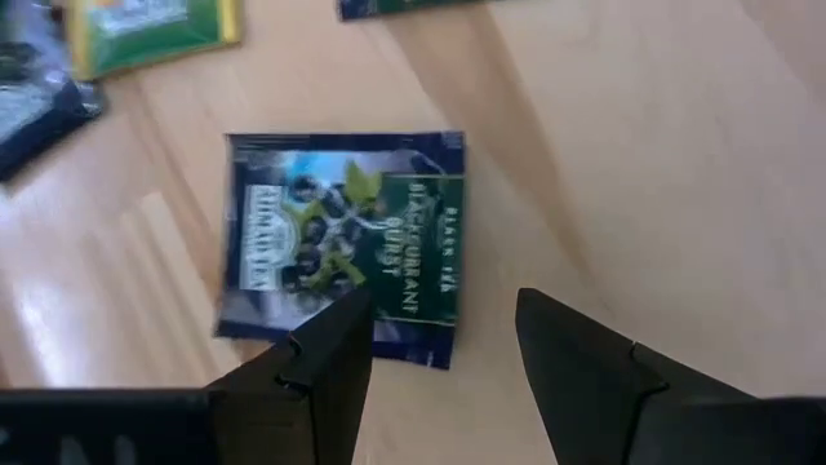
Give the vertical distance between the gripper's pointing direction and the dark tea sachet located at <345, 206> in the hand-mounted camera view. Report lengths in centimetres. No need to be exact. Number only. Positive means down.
-2
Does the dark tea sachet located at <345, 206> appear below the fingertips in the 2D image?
no
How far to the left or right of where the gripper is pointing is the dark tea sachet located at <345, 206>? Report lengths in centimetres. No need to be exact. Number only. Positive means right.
-3
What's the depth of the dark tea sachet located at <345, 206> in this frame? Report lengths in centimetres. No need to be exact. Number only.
13
